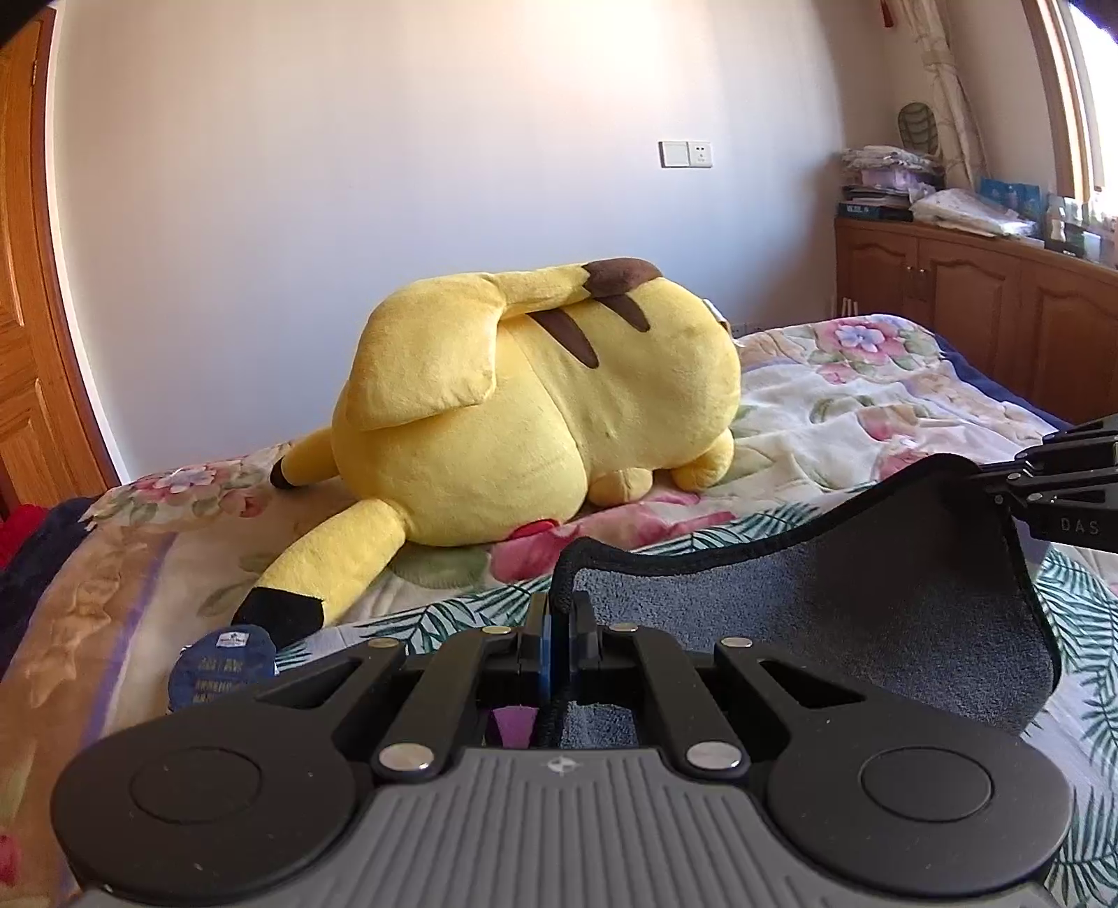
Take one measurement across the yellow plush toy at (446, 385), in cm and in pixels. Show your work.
Actual size ≈ 21.5 cm
Endpoints: (409, 285), (504, 539)
Size in the image = √((504 - 409)² + (539 - 285)²) = 271 px
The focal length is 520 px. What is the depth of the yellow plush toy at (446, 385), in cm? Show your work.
Depth = focal length × actual size / size in the image = 520 × 21.5 / 271 = 41.3 cm
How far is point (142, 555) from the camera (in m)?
0.397
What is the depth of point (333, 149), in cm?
101.9
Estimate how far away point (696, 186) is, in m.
1.290
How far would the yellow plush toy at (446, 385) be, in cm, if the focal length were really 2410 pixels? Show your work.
Depth = focal length × actual size / size in the image = 2410 × 21.5 / 271 = 191.2 cm
